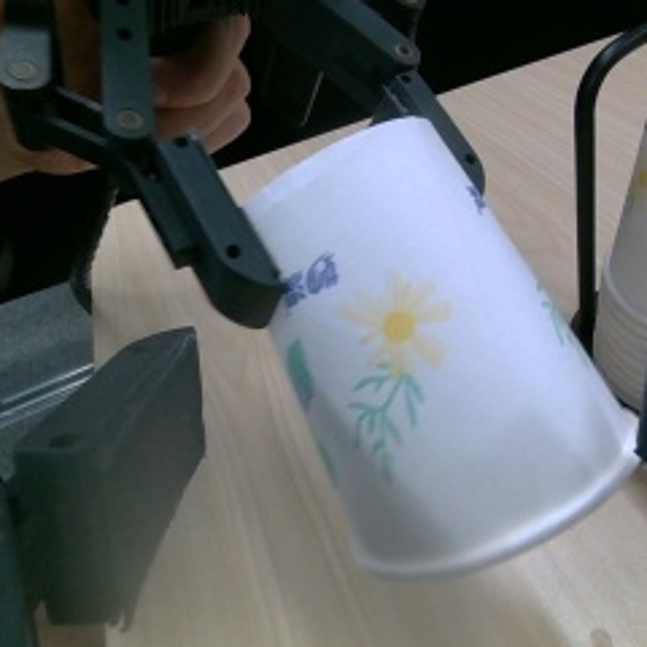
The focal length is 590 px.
How wide does the paper cup at <475, 427> measure (cm)? About 5.5 centimeters across.
What is the depth value of the paper cup at <475, 427> (cm)? About 10.8 centimeters.
Give the true size of the paper cup at <475, 427> along its longest axis. [cm] Around 8.3 centimeters long.
